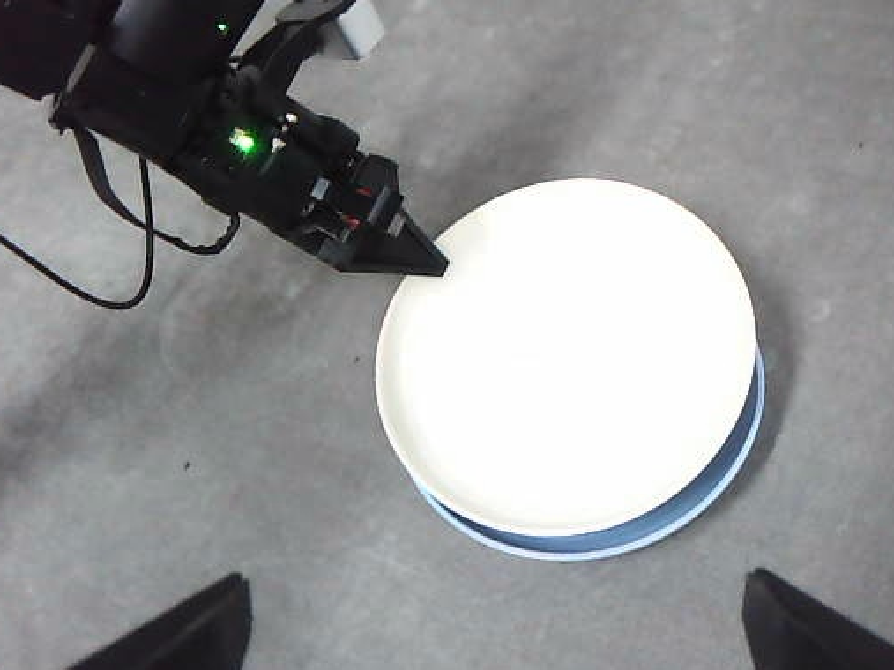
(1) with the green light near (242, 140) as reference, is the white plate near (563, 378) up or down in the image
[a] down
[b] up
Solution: [a] down
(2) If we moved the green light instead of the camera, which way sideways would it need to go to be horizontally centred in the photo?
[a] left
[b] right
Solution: [b] right
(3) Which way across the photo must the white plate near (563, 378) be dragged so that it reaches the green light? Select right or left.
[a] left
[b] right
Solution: [a] left
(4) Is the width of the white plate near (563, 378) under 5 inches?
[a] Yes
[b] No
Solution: [b] No
